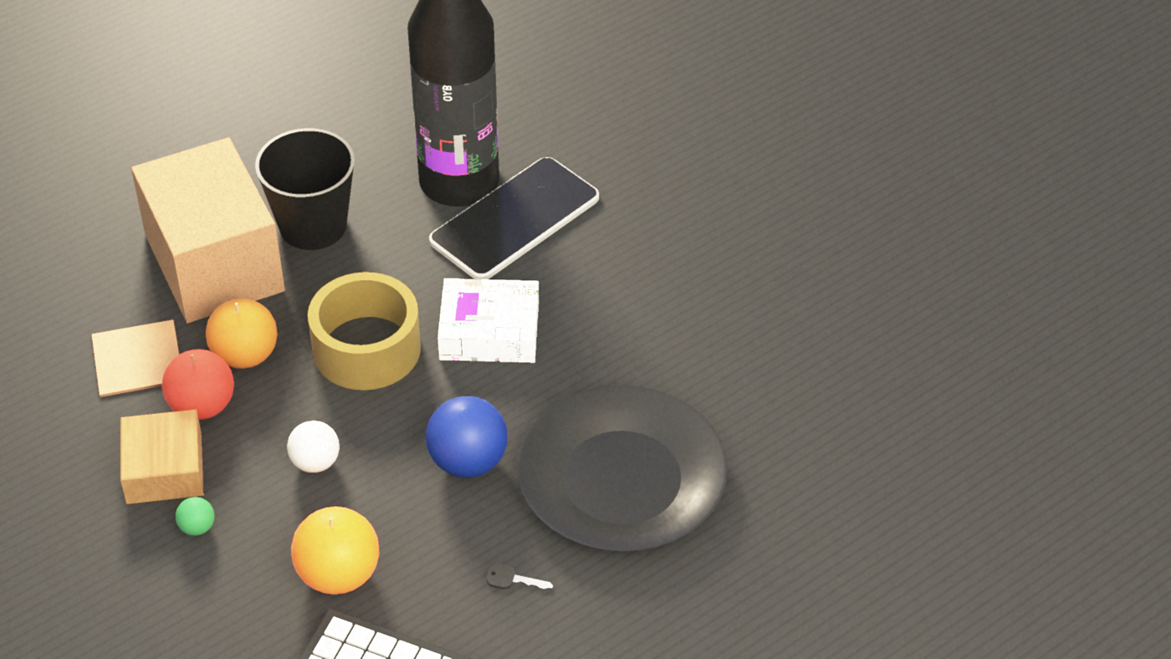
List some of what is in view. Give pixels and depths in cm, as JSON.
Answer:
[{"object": "phone", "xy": [513, 218], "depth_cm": 199.4}, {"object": "ball", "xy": [313, 446], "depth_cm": 177.5}]

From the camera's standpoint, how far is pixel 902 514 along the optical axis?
70.03 inches

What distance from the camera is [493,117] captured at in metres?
1.963

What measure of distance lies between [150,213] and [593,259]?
39.8 cm

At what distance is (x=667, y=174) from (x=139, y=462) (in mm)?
581

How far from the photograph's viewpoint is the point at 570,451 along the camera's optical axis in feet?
5.958

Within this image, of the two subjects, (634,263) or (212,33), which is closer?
(634,263)

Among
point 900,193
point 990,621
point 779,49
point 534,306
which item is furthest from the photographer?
point 779,49

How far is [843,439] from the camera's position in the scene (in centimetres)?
183.2

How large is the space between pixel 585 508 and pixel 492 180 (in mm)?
382

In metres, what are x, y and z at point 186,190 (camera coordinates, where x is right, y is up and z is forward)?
(-0.351, 0.123, 1.904)

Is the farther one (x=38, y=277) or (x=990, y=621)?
(x=38, y=277)

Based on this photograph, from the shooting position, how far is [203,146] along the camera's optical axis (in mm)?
1941

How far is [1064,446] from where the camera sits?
182.7 cm

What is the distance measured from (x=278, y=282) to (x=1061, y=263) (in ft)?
2.323

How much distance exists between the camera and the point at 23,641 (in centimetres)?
169.3

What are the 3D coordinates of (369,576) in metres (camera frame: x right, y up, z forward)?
(-0.171, -0.195, 1.709)

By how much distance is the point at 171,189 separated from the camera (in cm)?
190.5
